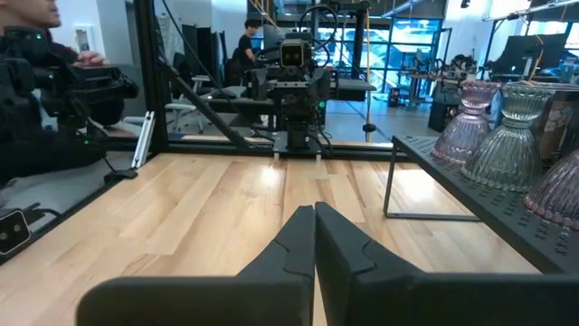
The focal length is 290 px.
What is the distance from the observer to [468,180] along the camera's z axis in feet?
0.950

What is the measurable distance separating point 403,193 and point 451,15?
5406 mm

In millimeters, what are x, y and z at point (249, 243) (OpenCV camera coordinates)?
(-54, 110, 415)

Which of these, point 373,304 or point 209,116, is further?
point 209,116

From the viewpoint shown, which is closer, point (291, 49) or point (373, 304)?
point (373, 304)

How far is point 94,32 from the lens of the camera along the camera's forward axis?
14.665 ft

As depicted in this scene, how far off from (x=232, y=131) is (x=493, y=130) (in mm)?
575

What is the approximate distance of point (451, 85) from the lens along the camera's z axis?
4.775 m

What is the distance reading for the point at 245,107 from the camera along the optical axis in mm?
1278

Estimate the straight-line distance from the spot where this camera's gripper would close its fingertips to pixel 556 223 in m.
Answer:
0.215

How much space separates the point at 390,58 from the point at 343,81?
421.7cm

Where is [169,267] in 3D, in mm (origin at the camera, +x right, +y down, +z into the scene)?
(-146, 127, 361)

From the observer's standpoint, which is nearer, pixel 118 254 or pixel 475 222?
pixel 118 254

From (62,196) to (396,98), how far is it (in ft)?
18.333

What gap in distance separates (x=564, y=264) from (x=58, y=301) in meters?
0.440

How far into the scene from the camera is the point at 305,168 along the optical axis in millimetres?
692

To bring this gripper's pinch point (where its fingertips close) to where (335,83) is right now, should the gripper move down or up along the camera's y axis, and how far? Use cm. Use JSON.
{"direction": "up", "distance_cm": 17.3}

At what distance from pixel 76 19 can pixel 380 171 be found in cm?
555.5

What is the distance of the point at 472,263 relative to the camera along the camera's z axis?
0.389 metres

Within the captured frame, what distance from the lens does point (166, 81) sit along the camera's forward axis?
74.1 centimetres

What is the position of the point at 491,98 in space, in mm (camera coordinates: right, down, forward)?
(241, -79, 343)

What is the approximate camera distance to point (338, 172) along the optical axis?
2.211ft

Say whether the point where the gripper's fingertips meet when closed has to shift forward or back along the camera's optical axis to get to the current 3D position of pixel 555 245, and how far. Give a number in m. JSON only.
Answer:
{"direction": "forward", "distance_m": 0.087}

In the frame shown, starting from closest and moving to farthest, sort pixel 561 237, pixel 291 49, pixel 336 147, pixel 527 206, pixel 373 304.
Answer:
pixel 373 304 < pixel 561 237 < pixel 527 206 < pixel 291 49 < pixel 336 147

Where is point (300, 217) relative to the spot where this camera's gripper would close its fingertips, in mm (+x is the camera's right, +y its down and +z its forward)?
(-6, -2, -20)

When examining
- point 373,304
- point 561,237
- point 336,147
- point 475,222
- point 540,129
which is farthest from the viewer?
point 336,147

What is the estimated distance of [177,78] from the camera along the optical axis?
0.716 metres
